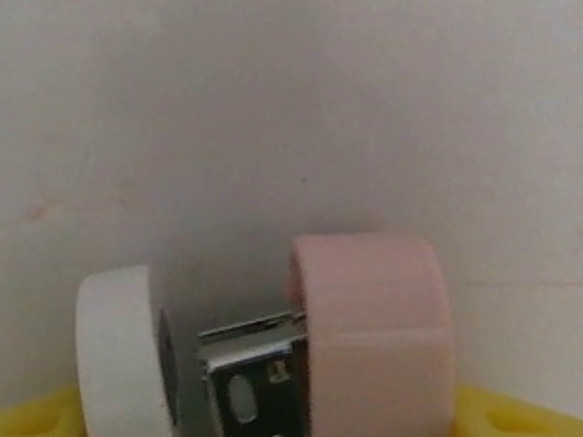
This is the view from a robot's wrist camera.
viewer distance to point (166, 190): 10 cm.
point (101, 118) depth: 9 cm.
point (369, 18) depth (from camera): 10 cm.
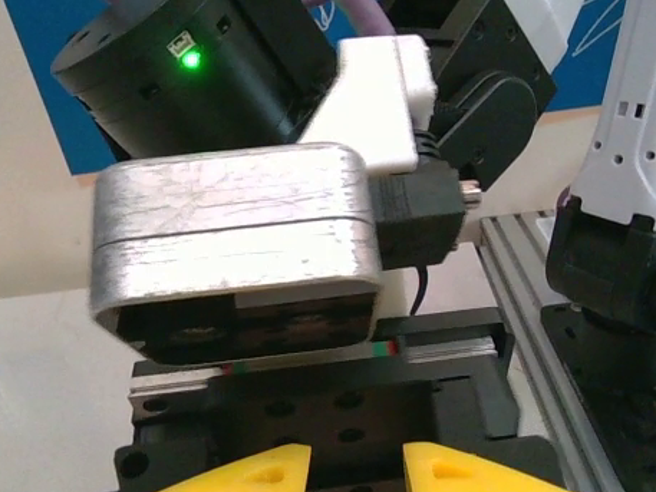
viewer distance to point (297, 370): 13 cm.
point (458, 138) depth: 19 cm.
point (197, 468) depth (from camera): 12 cm.
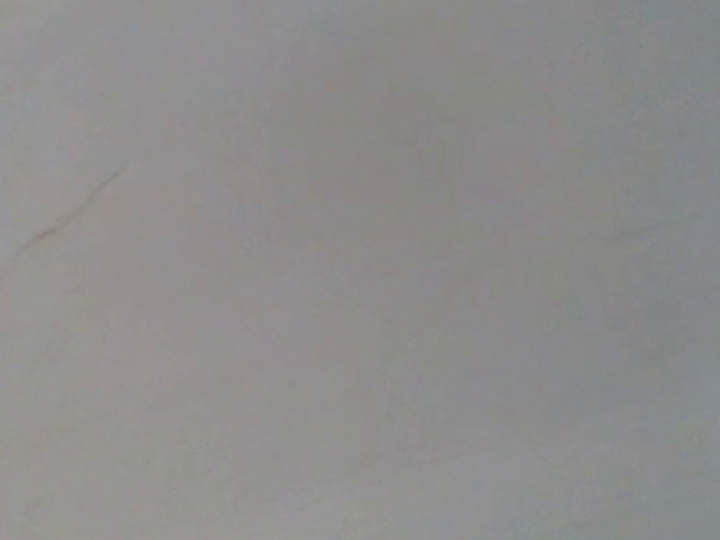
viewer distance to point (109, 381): 31 cm.
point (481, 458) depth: 25 cm.
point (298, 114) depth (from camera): 32 cm.
